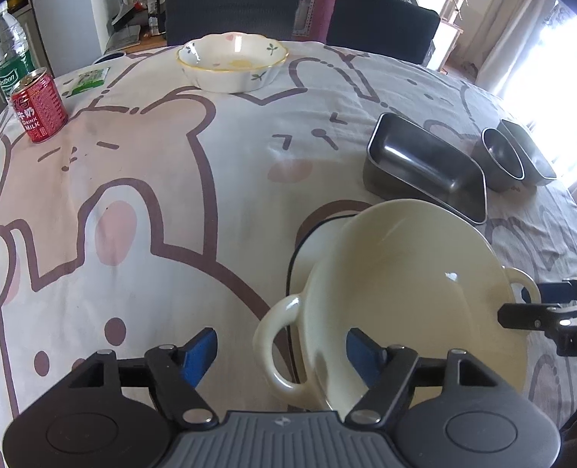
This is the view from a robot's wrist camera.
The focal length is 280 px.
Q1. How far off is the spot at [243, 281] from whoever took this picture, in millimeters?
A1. about 211 mm

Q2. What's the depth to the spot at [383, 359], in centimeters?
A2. about 9.1 cm

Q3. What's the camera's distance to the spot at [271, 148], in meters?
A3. about 0.287 m

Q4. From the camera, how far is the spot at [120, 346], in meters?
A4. about 0.170 m

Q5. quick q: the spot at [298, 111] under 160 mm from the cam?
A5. no

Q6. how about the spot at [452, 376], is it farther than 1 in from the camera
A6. yes

